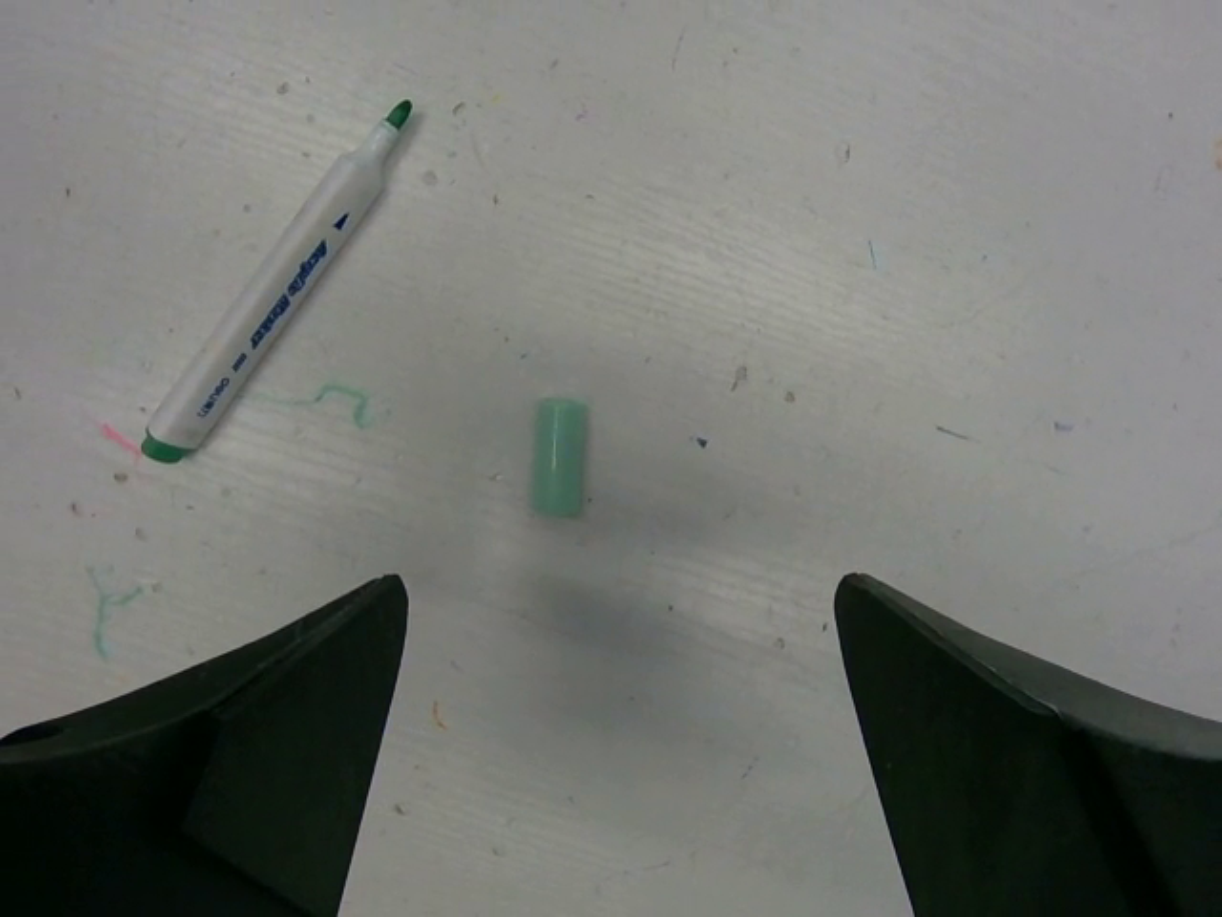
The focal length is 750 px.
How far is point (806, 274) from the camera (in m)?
0.202
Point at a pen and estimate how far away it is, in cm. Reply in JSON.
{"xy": [333, 211], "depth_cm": 18.6}
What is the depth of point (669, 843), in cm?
22.9
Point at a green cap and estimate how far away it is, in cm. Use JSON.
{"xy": [562, 419], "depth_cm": 20.3}
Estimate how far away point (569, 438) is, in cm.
20.4
